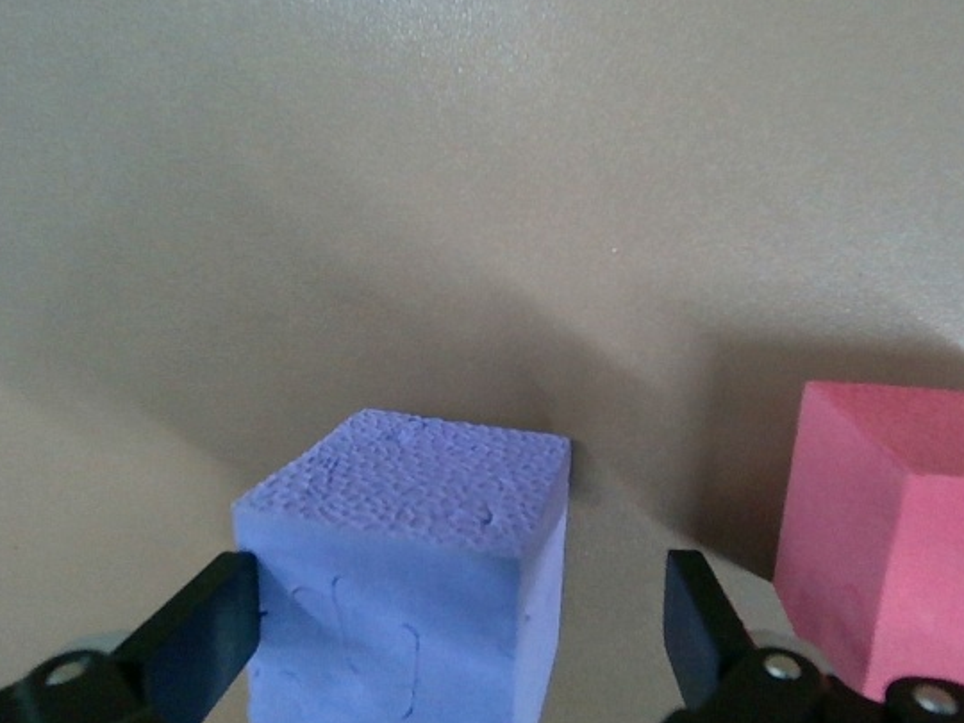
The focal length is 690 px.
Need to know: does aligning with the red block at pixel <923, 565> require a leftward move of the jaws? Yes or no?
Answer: No
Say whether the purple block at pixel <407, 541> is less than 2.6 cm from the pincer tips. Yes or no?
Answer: No
